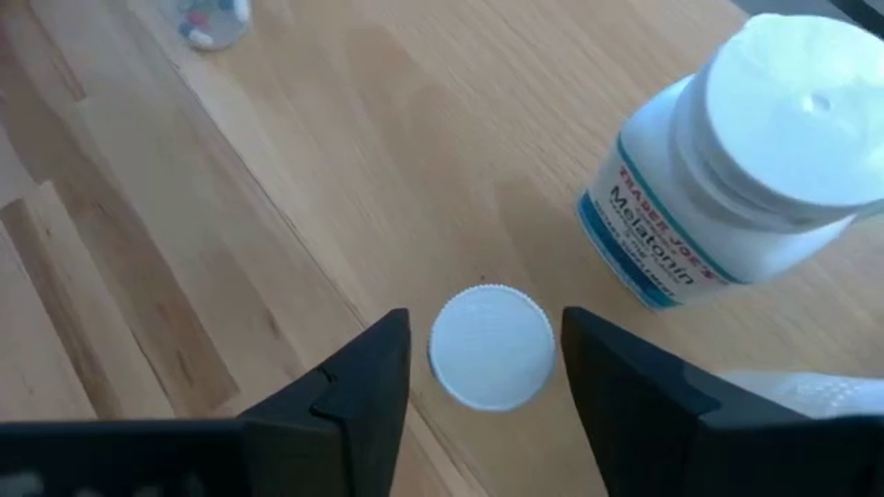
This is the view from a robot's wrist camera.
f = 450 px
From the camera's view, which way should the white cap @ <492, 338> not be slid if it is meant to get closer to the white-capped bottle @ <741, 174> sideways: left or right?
Left

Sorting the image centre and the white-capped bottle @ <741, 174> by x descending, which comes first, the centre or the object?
The object

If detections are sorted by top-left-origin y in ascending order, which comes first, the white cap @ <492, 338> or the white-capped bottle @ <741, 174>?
The white-capped bottle

